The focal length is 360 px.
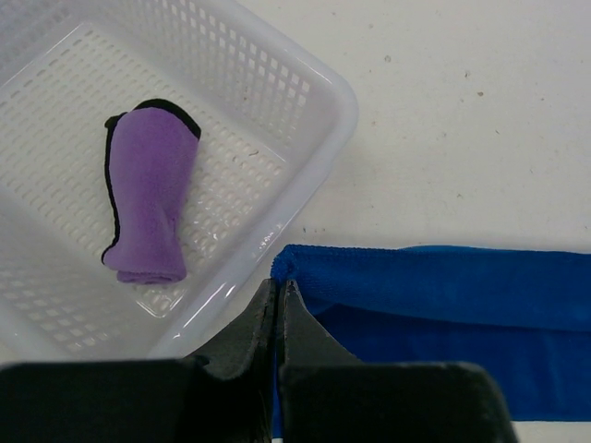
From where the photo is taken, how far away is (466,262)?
0.313m

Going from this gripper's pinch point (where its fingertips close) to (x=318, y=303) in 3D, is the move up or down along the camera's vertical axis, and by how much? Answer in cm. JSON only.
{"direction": "down", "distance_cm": 4.1}

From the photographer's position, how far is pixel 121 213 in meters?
0.275

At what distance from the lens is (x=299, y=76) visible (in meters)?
0.268

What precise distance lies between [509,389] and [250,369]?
32.0 centimetres

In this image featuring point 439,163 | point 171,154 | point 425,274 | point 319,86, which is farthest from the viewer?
point 439,163

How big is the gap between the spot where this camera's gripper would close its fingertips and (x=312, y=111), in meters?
0.175

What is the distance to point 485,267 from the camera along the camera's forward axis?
0.315 metres

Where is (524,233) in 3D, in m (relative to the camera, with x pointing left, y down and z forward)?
(-0.218, 0.008, 0.350)

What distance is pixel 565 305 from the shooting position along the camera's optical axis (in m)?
0.315

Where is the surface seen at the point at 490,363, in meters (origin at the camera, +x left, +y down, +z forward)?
(-0.162, 0.118, 0.304)

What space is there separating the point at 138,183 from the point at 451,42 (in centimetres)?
36.6

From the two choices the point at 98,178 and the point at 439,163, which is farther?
the point at 439,163

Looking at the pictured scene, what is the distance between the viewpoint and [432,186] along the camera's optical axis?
1.166 ft

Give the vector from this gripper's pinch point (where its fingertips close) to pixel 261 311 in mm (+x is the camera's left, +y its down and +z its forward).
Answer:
(3, 1, -43)

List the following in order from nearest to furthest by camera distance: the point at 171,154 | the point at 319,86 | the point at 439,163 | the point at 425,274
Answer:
the point at 319,86
the point at 171,154
the point at 425,274
the point at 439,163

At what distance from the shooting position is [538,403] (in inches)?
11.86

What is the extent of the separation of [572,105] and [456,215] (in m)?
0.198

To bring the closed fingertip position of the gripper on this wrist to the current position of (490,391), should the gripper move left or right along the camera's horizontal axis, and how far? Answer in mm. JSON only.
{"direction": "right", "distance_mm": 25}

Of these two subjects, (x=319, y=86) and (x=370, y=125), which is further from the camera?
(x=370, y=125)

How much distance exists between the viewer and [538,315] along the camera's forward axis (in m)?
0.312

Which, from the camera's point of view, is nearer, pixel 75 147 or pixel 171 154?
pixel 171 154

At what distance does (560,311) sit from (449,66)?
27.2 cm

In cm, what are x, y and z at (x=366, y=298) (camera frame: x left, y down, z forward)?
(-5.4, 6.2, 30.1)

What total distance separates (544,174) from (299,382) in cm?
42.5

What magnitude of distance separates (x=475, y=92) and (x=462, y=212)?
0.463ft

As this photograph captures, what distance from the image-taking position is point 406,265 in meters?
0.307
